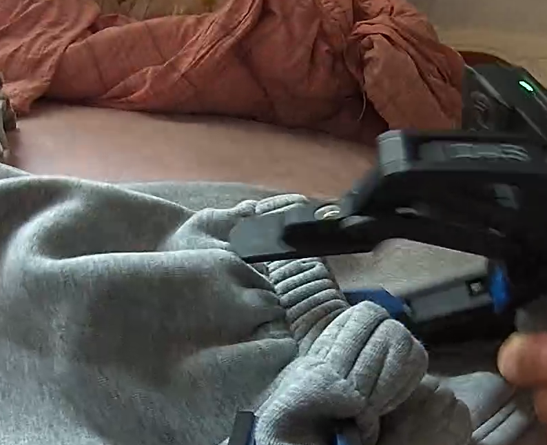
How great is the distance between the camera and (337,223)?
0.396 ft

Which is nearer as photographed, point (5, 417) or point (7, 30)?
point (5, 417)

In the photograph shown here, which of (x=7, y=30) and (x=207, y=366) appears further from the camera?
(x=7, y=30)

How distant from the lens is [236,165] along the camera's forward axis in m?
0.54

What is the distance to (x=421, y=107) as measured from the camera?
732 millimetres

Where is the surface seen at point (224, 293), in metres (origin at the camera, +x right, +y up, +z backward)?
(-0.019, -0.027, -0.160)

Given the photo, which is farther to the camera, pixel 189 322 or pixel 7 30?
pixel 7 30

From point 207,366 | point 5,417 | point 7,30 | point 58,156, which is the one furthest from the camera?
point 7,30

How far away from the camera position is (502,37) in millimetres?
1289

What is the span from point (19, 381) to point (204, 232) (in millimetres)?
111

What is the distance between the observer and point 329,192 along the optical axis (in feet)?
1.74

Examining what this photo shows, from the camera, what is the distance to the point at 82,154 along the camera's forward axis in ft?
1.48

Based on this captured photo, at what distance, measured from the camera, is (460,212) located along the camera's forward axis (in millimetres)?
101

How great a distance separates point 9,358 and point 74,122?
1.757 feet

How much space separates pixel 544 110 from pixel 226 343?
0.16m

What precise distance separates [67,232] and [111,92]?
591mm

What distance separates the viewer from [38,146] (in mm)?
453

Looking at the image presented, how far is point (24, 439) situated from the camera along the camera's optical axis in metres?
0.10

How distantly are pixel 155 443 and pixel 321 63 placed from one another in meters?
0.75

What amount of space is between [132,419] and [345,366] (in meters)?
0.07

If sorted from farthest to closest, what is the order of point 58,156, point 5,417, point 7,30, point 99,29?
1. point 99,29
2. point 7,30
3. point 58,156
4. point 5,417

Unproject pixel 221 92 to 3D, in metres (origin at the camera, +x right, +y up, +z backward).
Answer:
(-0.093, 0.237, -0.735)

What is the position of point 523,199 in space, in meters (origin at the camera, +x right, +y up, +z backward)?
(0.063, 0.009, -0.095)
